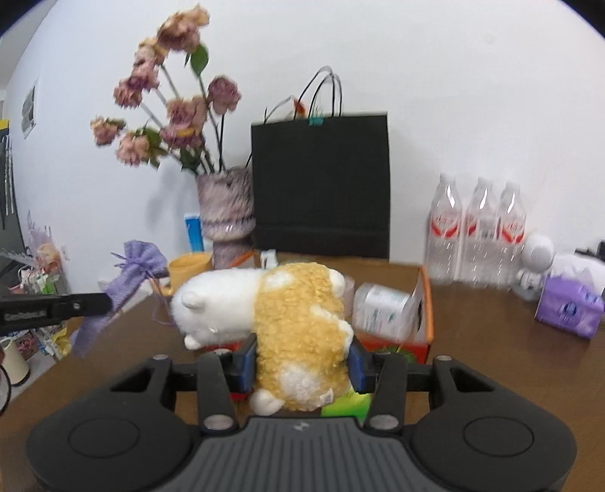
Roughly how far is the plain white wall seen at (453, 95) from the orange box seen at (425, 322) in the actual scene?
=> 442 mm.
Please estimate how far the plush sheep seen at (287, 322) lies from the brown wooden table seen at (492, 340).
=> 379 mm.
What distance is the plain white wall seen at (453, 95) from the camera at?
=> 408 mm.
